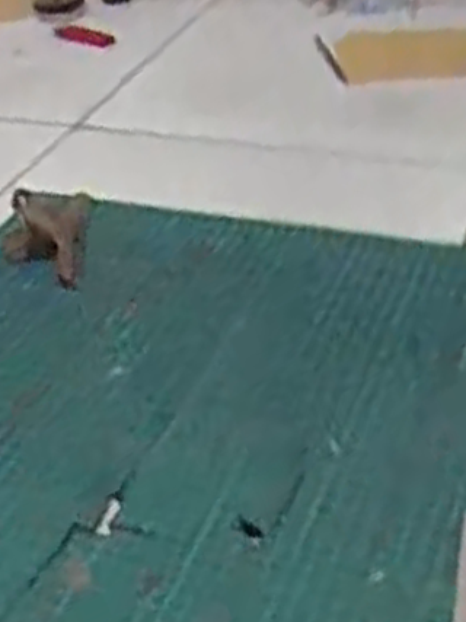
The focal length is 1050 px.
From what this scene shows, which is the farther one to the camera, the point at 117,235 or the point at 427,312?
the point at 117,235

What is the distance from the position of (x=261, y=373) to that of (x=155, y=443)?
3.70 inches

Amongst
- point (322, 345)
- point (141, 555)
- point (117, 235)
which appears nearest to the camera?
point (141, 555)

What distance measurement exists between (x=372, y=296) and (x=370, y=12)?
578mm

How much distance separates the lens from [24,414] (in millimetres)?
657

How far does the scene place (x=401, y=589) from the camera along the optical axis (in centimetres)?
53.2

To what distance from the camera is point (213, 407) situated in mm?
661

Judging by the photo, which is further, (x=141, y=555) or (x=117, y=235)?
(x=117, y=235)

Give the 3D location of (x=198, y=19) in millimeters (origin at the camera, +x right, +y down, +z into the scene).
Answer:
(-41, -336, 1229)

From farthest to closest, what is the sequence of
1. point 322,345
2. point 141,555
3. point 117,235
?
point 117,235 > point 322,345 > point 141,555

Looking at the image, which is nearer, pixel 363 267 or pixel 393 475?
pixel 393 475

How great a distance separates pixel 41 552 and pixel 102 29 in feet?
2.65

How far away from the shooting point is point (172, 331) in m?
0.73

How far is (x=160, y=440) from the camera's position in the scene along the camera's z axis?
0.64m

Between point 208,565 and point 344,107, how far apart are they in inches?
23.50

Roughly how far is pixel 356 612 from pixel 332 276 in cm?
29.9

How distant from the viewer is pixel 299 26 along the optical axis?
1.19 metres

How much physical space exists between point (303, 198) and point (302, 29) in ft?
1.09

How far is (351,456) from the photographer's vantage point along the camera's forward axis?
0.61 meters

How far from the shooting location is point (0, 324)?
741 mm

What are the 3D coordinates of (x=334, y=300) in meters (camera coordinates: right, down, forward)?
(0.070, -0.007, 0.746)

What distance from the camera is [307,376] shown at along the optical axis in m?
0.68

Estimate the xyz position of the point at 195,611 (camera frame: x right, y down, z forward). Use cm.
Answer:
(-1.9, 15.2, 52.7)
